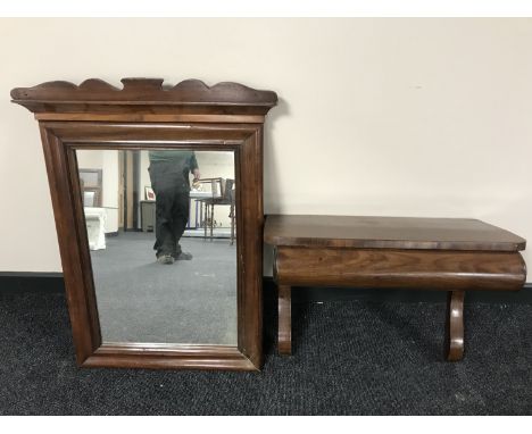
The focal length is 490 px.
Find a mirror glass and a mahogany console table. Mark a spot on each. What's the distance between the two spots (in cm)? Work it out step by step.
Mirror glass: at (163, 243), depth ≈ 163.1 cm
Mahogany console table: at (393, 259), depth ≈ 148.3 cm
Gap across the image ≈ 73.1 cm
Depth gap = 163.1 − 148.3 = 14.8 cm
Distance = √(gap across the image² + depth gap²) = √(73.1² + 14.8²) = 74.6 cm
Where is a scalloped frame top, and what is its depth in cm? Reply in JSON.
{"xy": [143, 97], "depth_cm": 148.8}
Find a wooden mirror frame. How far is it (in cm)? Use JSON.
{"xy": [148, 131], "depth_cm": 151.7}
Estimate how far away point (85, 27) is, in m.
1.715
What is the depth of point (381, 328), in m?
1.837
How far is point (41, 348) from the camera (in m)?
1.718
